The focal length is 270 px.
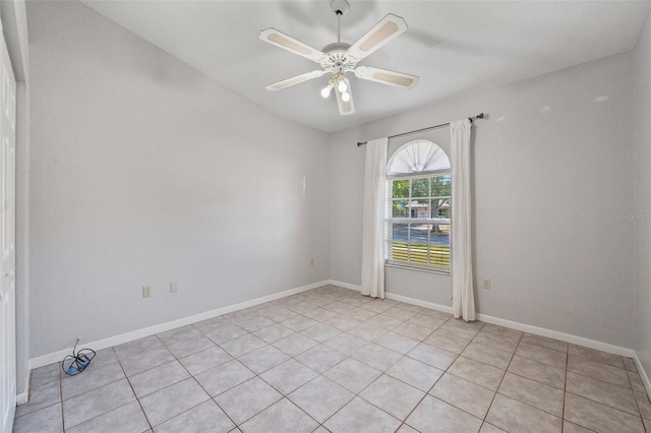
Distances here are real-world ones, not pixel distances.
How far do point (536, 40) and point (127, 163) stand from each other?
159 inches

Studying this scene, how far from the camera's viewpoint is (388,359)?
8.14 ft

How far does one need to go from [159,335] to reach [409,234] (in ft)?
11.1

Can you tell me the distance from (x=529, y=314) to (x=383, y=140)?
2867mm

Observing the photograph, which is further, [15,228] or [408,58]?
[408,58]

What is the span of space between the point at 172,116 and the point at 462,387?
3.85 metres

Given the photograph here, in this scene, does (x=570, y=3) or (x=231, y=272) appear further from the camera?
(x=231, y=272)

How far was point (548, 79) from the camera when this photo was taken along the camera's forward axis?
2891 mm

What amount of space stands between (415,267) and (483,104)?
228cm

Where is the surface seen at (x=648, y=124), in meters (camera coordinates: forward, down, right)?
(2.08, -0.70, 2.45)

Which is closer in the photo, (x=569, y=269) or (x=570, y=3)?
(x=570, y=3)

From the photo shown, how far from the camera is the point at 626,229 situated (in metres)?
2.52

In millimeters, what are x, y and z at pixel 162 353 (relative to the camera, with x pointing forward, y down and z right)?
(2580, 1289, -1538)

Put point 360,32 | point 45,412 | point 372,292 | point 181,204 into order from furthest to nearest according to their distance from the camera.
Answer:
point 372,292 → point 181,204 → point 360,32 → point 45,412

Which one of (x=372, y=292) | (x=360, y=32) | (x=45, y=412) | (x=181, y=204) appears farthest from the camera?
(x=372, y=292)

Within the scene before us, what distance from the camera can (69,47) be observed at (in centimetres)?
250

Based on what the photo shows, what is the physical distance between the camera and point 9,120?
167 centimetres

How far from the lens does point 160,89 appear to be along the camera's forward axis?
3047 mm

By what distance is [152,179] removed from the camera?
2.98 m

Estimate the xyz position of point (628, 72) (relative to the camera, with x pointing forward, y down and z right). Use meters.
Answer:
(2.51, -1.32, 2.77)

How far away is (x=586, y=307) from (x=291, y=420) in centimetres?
297

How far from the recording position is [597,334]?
8.66 ft

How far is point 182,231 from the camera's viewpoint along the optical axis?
322cm
